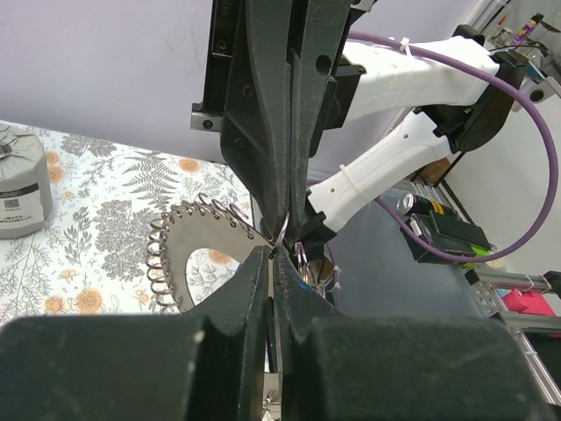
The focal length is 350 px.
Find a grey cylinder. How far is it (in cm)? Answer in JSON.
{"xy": [26, 197], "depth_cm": 42.7}
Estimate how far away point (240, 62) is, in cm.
17.1
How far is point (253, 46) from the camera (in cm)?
14.9
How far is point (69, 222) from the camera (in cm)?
51.0
